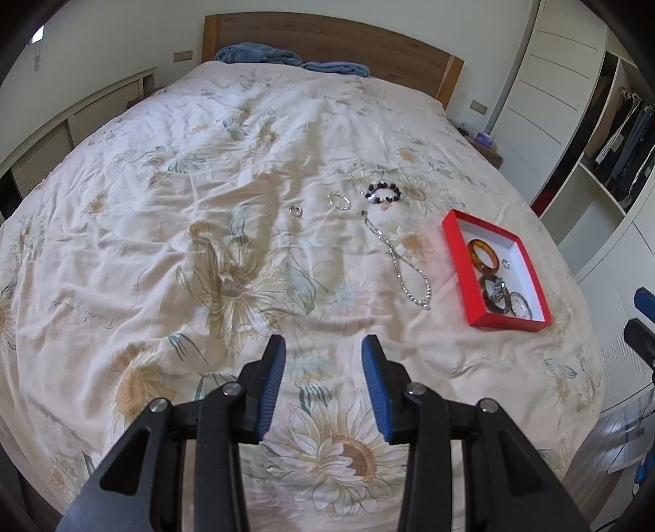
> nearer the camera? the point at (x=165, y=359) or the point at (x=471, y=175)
point at (x=165, y=359)
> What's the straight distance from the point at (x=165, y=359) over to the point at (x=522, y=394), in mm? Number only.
421
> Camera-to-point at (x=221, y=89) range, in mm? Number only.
797
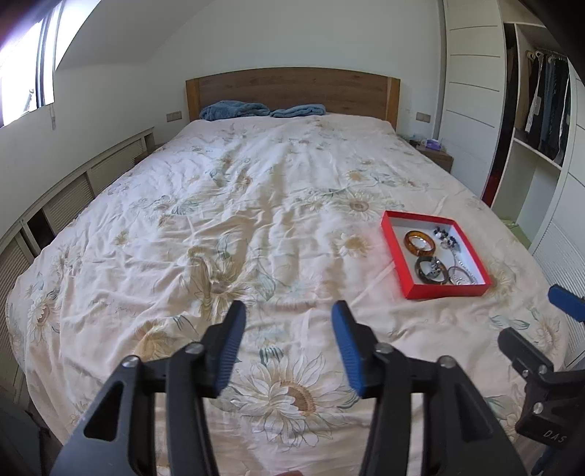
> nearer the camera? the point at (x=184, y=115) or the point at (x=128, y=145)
point at (x=128, y=145)
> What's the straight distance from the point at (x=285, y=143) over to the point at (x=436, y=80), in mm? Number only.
1820
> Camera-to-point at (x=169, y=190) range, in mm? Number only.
667
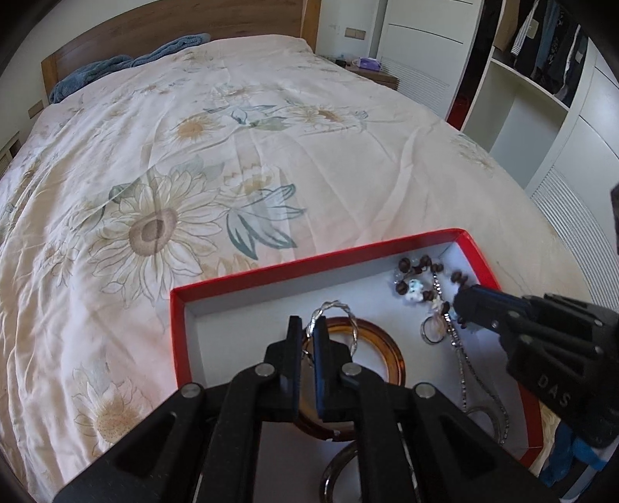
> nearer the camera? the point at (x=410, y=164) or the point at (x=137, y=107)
point at (x=410, y=164)
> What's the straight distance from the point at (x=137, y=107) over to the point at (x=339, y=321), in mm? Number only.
600
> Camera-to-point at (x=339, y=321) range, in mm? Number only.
135
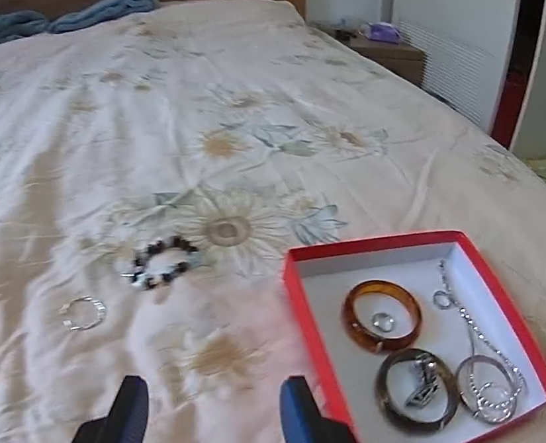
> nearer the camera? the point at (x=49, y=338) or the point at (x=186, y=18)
point at (x=49, y=338)
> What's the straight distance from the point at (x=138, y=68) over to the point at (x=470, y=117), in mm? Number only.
1372
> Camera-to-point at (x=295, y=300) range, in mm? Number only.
340
